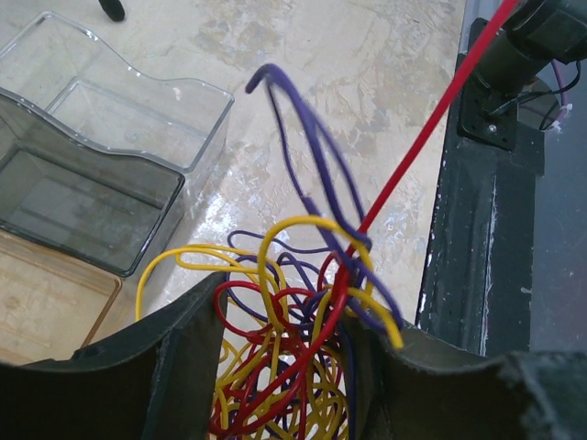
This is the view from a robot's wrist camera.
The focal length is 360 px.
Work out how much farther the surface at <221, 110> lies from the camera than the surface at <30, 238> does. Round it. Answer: 0.07 m
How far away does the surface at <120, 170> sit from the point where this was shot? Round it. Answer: 0.28 m
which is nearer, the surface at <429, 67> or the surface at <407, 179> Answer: the surface at <407, 179>
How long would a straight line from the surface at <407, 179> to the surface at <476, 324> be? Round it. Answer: 0.15 m
